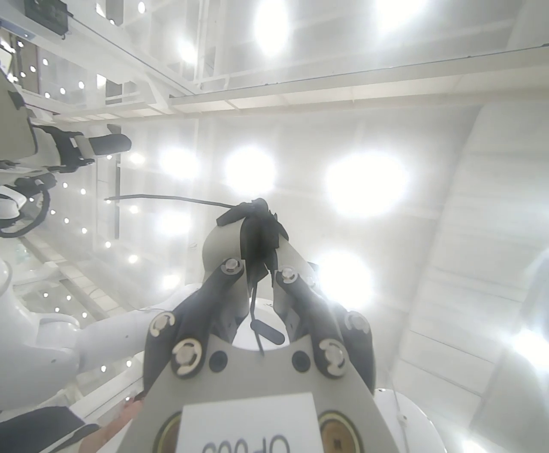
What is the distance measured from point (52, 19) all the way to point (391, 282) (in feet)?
26.788

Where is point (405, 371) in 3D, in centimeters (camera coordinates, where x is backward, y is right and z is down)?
(-458.8, 340.6, 351.6)

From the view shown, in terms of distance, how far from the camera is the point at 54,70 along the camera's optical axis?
4479 millimetres

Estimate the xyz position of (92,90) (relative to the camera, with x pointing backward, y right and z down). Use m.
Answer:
(-4.813, -4.328, -3.388)

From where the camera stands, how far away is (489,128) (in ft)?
10.206

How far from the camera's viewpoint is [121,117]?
5.404m

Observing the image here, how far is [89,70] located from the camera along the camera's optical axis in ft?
13.259

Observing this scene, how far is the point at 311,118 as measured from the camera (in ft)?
12.646

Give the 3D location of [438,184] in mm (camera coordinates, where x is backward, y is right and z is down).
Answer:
(-3608, 3292, -761)

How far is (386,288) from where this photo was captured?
4.308 m

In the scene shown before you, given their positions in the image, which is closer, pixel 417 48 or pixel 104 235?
pixel 417 48

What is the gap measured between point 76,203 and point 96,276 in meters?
2.515

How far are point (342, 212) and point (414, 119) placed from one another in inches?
79.02

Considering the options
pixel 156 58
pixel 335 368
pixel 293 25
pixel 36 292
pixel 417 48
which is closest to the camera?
pixel 335 368

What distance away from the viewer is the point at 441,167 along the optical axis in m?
3.515

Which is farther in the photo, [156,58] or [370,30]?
[156,58]

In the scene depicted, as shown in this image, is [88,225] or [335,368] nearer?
[335,368]

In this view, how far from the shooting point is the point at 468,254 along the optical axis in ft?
11.163

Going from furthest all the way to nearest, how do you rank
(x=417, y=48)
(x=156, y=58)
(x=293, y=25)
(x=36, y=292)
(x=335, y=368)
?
(x=36, y=292), (x=156, y=58), (x=293, y=25), (x=417, y=48), (x=335, y=368)

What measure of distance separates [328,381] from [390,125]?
439.7 centimetres

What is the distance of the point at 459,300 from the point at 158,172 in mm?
7437

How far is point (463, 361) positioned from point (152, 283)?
7.473m

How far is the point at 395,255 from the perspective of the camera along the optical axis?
410.9 cm
